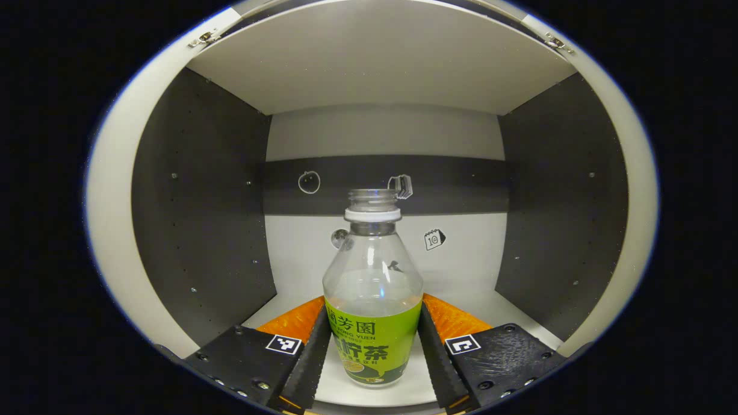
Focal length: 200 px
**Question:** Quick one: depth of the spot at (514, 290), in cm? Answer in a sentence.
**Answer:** From the lens, the spot at (514, 290) is about 25.3 cm away.

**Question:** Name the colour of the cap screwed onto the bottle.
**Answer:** There's no cap; the bottle is open

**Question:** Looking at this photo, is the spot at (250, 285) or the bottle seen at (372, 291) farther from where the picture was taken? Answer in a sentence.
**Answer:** Of the spot at (250, 285) and the bottle seen at (372, 291), the one sitting further away is the spot at (250, 285).

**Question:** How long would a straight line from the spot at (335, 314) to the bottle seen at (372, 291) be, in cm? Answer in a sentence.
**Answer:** Going straight from the spot at (335, 314) to the bottle seen at (372, 291) covers 3.1 cm.

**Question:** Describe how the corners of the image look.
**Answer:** Black, outside the fisheye circle

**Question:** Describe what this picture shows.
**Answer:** A fisheye view shows a gripper with black and orange fingers around a clear, uncapped plastic bottle with a green label, inside a white and dark grey cabinet-like space.

